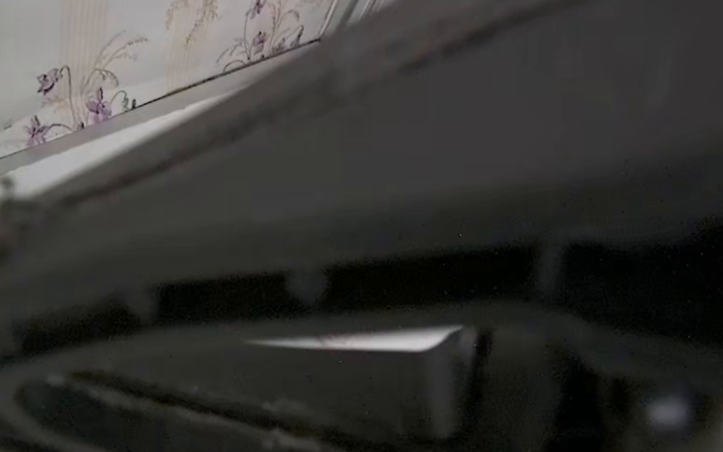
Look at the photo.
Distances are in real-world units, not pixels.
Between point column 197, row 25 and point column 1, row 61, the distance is 17.8 cm.
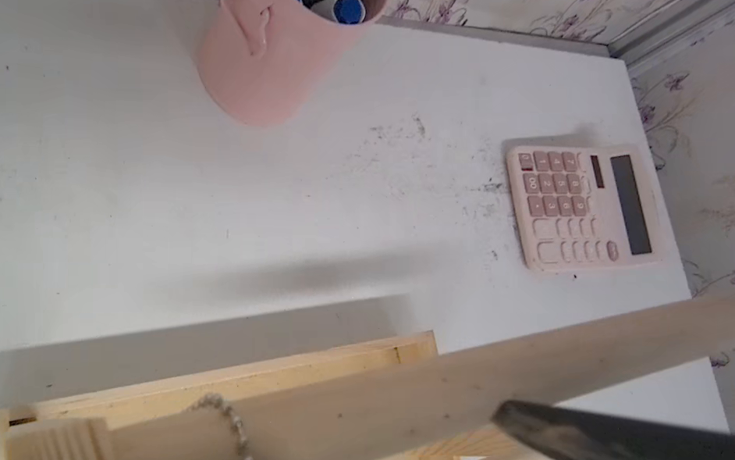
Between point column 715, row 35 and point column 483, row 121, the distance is 34.3 cm.
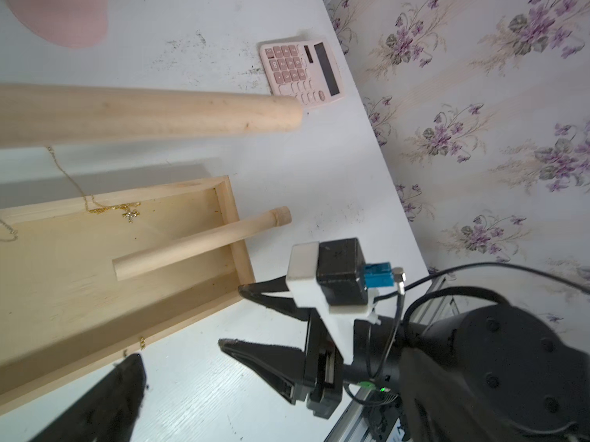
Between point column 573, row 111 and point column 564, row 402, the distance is 52.6 cm.
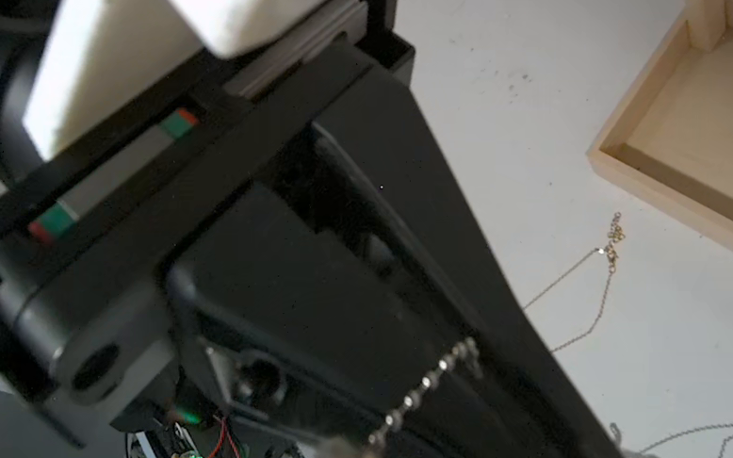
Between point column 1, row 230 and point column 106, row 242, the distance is 1.6 cm.
